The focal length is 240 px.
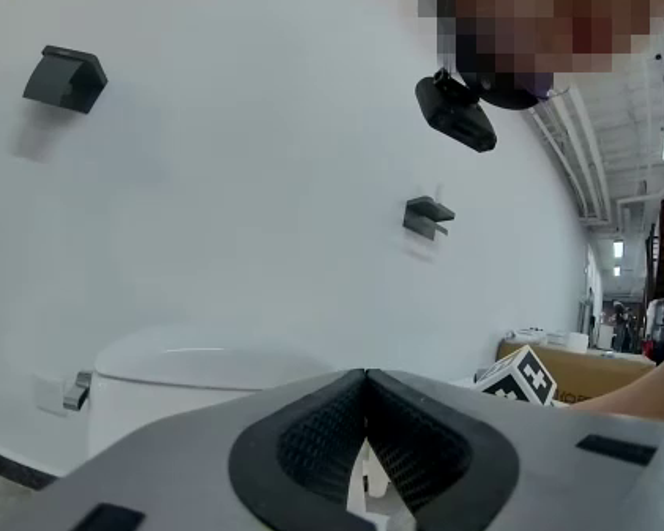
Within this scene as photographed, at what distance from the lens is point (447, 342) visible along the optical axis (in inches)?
38.92

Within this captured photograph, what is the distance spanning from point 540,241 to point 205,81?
2.498 meters

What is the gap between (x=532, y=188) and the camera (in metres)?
1.578

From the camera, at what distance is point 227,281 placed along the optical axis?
1.960 feet

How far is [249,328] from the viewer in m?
0.619

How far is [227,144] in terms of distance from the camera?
1.927 feet

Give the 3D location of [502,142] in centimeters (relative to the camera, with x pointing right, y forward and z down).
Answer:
(121.8, 133.0, -89.8)

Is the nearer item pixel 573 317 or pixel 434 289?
pixel 434 289

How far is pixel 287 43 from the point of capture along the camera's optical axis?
2.110 feet

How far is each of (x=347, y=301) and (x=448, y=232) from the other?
602mm

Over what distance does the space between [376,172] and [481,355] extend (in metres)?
1.146

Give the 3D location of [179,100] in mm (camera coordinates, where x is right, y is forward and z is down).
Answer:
(-433, 519, -444)

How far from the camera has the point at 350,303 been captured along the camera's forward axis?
2.486ft

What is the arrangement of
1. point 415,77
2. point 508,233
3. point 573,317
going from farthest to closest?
point 573,317 → point 508,233 → point 415,77

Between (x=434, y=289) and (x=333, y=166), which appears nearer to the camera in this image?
(x=333, y=166)

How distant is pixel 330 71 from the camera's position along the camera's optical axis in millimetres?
720

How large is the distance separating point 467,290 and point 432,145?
0.730 m

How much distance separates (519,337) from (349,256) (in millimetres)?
1312

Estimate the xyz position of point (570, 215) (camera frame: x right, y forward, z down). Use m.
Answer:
(3.407, 2.385, -0.707)

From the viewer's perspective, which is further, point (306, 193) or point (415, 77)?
point (415, 77)

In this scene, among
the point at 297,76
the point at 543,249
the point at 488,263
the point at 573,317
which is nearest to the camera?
the point at 297,76

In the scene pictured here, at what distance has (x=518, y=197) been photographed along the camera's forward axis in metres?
1.409

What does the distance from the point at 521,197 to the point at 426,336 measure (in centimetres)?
142.8
